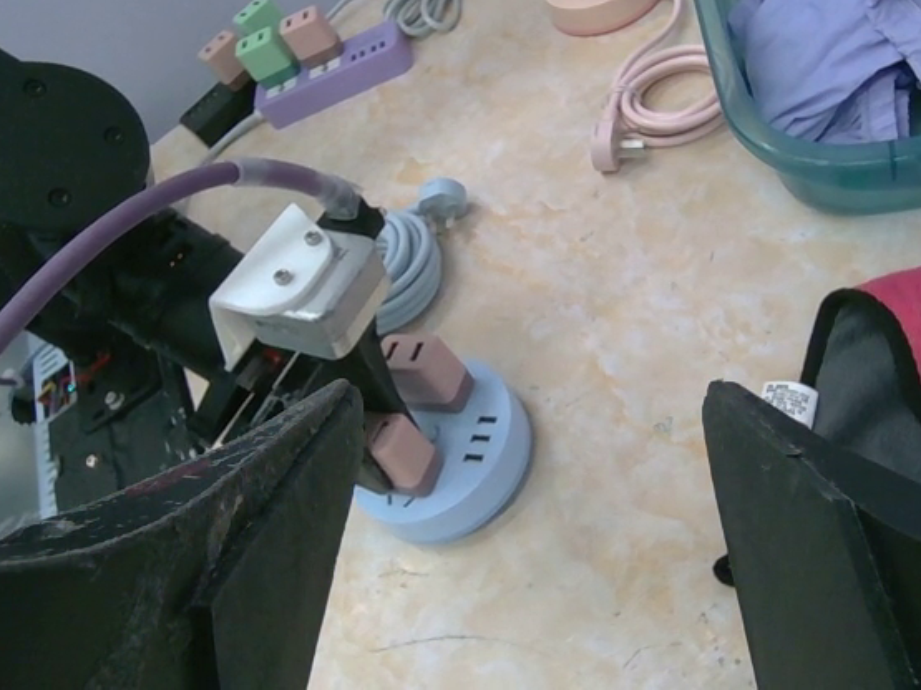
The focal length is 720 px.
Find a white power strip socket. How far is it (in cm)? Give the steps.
Position in the image: (485, 433)
Edges: (401, 537), (510, 391)
Size in pixels = √((510 - 401)² + (537 - 391)²) = 182 px
True size ≈ 9.9 cm
Distance from the camera = focal length × true size / size in pixels = 720 × 9.9 / 182 = 39.2 cm
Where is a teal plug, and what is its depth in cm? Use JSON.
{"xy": [264, 55], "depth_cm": 68.0}
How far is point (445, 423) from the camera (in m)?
0.42
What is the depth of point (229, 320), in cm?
25.5
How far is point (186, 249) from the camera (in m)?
0.31
